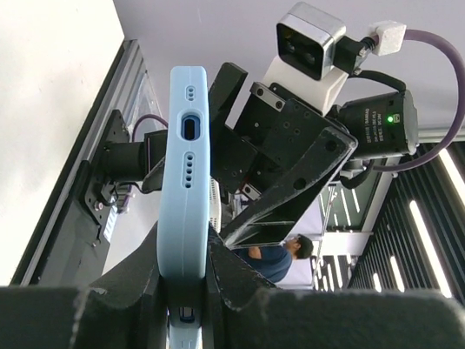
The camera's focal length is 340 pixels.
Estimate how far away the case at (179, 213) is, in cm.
8.5
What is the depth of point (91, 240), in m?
0.49
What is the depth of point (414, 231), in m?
3.86
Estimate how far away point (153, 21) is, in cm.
67.1
